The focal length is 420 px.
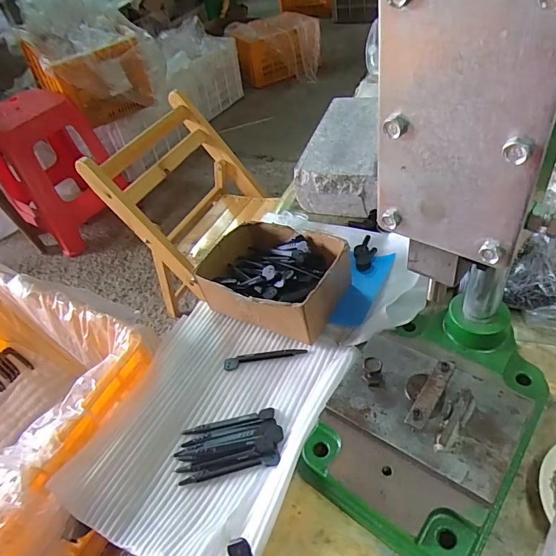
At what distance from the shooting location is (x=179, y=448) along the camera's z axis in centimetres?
43.5

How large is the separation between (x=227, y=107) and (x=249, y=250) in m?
1.903

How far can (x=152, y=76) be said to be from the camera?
1554 millimetres

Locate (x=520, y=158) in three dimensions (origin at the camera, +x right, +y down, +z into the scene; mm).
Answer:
(100, -49, 174)

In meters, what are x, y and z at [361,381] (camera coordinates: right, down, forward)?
(0.080, 0.099, 0.405)

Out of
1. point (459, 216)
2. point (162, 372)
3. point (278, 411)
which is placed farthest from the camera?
point (162, 372)

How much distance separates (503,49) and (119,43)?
1.638 m

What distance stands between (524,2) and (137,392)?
1.564 feet

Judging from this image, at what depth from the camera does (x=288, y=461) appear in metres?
0.392

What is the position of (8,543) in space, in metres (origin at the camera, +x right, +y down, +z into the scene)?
(-0.249, 0.245, 0.389)

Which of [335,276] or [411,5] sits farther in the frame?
[335,276]

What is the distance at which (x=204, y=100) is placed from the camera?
2.116 m

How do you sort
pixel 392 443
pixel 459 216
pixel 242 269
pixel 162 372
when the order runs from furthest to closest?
pixel 242 269
pixel 162 372
pixel 392 443
pixel 459 216

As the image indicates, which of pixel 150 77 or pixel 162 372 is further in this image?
pixel 150 77

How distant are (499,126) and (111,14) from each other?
182.7 centimetres

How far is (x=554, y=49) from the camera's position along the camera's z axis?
0.147 m

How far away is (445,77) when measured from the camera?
7.01 inches

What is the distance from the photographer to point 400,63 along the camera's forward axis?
186 millimetres

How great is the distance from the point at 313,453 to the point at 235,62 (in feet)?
7.571

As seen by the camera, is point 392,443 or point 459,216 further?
point 392,443

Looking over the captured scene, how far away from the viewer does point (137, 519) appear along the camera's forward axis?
387 millimetres

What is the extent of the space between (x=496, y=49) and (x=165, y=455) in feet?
1.404

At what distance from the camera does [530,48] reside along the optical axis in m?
0.152
